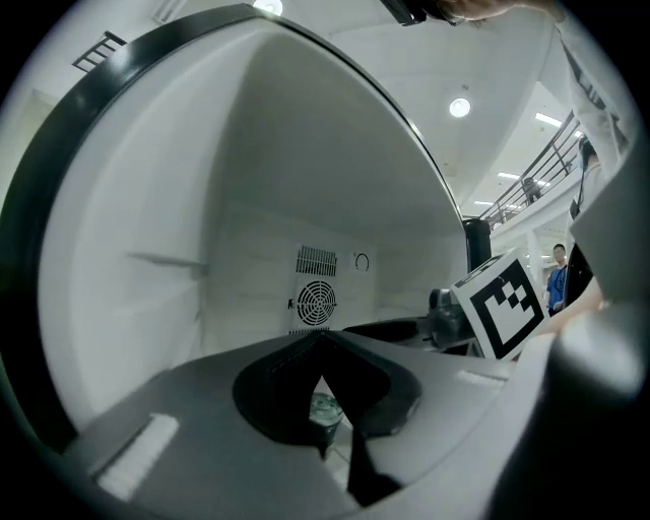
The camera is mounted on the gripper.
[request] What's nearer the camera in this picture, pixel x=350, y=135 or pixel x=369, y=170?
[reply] pixel x=350, y=135
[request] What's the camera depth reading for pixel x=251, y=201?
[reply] about 0.205 m
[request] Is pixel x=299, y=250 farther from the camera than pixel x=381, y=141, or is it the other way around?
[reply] pixel x=299, y=250
